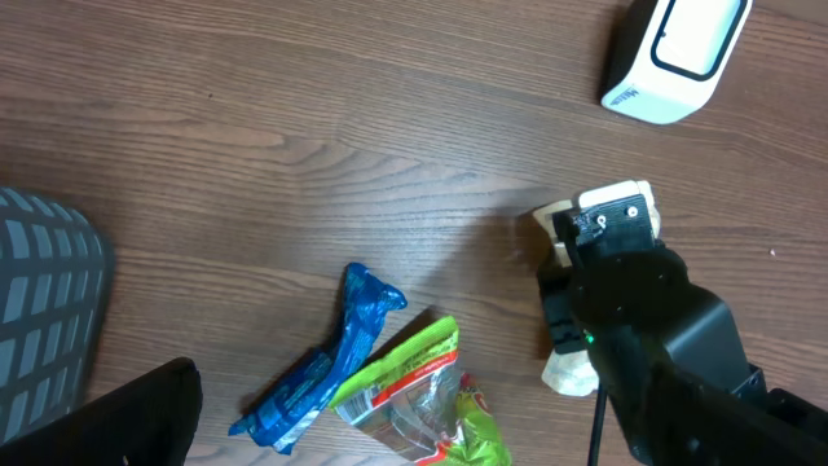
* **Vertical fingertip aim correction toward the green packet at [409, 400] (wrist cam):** down
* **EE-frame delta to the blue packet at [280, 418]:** left by 11.1 cm; down by 21.4 cm; forward by 17.0 cm
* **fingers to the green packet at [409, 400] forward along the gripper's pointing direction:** 18.0 cm
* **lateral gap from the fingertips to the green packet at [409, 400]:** left by 0.5 cm
